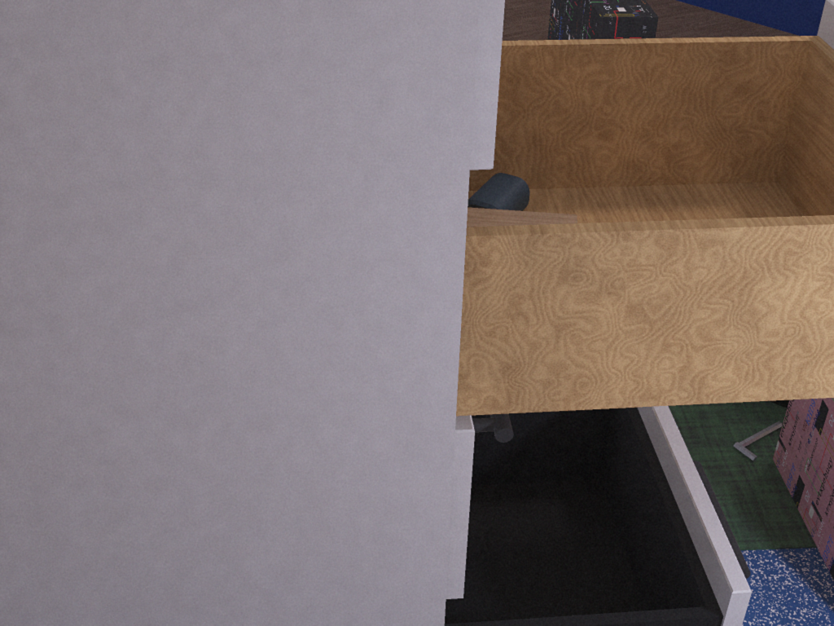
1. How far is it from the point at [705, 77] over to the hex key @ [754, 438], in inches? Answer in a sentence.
The straight-line distance between the point at [705, 77] and the hex key @ [754, 438] is 14.7 inches.
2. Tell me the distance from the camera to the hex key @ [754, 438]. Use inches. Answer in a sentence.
Measured from the camera, the hex key @ [754, 438] is 36.7 inches away.
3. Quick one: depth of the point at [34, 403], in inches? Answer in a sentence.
The point at [34, 403] sits 19.1 inches from the camera.
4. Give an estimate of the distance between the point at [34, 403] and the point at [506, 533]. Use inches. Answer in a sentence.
A straight line from the point at [34, 403] to the point at [506, 533] would be 17.2 inches long.
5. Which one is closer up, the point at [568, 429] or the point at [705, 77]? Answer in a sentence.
Checking the point at [568, 429] against the point at [705, 77], the one with less depth is the point at [705, 77].
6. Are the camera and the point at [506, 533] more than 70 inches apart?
no
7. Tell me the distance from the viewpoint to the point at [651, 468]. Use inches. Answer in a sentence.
From the viewpoint of this photo, the point at [651, 468] is 29.4 inches away.
